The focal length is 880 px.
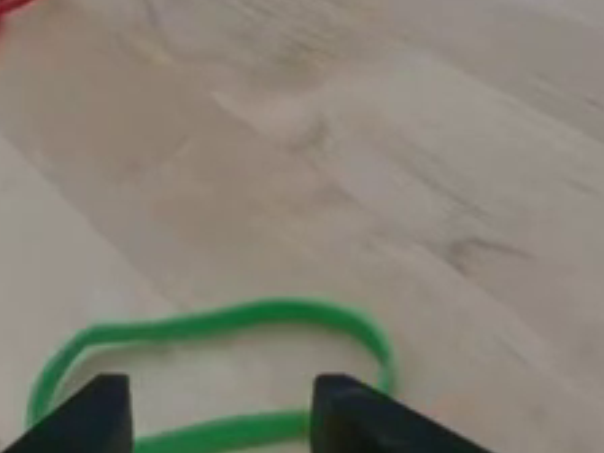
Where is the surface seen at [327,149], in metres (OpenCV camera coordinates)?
(0.005, -0.018, 0.215)

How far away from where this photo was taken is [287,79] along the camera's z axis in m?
0.23

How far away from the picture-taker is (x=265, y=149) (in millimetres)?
217

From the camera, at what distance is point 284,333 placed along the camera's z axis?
180mm

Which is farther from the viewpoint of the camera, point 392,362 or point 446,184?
point 446,184

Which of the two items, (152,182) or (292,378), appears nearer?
(292,378)

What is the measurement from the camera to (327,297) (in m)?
0.18

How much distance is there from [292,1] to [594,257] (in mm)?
118

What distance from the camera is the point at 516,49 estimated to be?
23.0cm

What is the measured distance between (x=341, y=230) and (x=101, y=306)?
0.06m

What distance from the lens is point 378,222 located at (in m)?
0.20

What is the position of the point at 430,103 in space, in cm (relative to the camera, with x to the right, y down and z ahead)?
(2.9, -2.9, 22.1)

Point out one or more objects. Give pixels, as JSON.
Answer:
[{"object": "green band", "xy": [211, 376]}]

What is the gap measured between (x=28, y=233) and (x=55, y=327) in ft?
0.10

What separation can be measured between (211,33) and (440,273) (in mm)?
107

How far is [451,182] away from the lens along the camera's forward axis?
20.3 cm

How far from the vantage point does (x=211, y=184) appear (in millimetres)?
212
